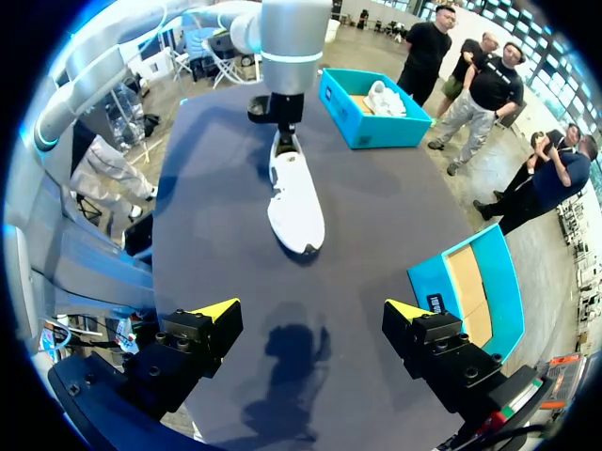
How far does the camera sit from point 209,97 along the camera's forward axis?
2.249 feet

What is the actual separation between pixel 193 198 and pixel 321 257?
387 millimetres

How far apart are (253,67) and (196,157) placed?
10.307ft

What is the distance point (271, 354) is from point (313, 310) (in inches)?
5.42

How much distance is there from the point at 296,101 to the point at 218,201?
326mm

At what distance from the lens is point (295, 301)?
40.9 centimetres

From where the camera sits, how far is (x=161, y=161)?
1.452 metres

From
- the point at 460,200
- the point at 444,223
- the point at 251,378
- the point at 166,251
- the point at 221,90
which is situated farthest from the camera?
the point at 460,200

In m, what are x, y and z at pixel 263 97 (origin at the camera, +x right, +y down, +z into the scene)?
(-0.105, -0.282, 0.339)

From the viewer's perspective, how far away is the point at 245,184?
50.9 cm

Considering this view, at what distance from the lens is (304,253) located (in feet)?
1.220

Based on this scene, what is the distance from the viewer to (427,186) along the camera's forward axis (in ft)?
1.899

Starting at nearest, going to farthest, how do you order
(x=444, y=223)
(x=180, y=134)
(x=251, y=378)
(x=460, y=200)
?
(x=251, y=378)
(x=444, y=223)
(x=180, y=134)
(x=460, y=200)

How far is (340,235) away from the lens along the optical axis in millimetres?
479

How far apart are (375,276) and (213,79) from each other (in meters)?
3.512

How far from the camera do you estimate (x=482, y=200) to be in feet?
5.555

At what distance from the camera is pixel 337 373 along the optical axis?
0.352 metres

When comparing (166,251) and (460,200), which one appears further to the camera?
(460,200)

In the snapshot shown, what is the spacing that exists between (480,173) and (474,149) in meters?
0.832

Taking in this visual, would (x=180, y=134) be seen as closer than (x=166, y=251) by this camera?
No

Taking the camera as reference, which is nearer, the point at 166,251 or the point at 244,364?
the point at 244,364

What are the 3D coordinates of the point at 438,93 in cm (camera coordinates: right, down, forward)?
(261.1, -287.5, 276.0)

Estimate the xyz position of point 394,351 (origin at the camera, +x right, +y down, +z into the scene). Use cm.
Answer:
(19.2, 28.8, 37.9)
